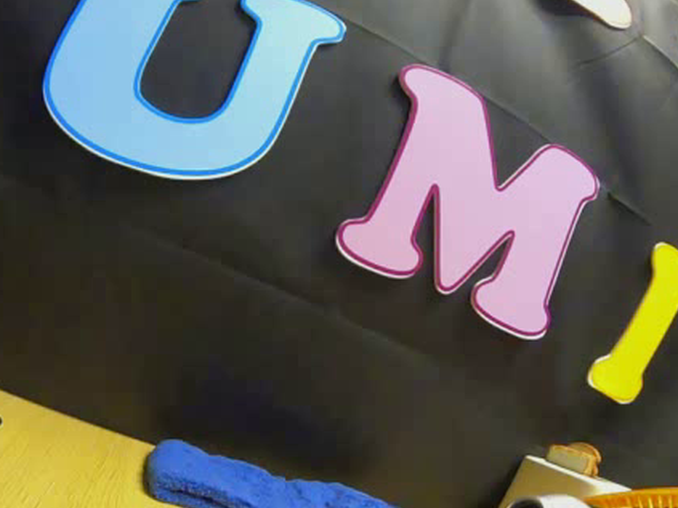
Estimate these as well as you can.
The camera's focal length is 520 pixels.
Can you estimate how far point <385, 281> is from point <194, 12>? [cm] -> approx. 47.4 centimetres
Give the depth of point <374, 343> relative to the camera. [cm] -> approx. 67.5 centimetres
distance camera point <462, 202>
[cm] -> approx. 70.6 centimetres
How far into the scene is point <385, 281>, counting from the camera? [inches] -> approx. 26.6 inches
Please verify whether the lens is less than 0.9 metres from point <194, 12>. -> yes
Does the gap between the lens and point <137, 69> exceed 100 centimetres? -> no
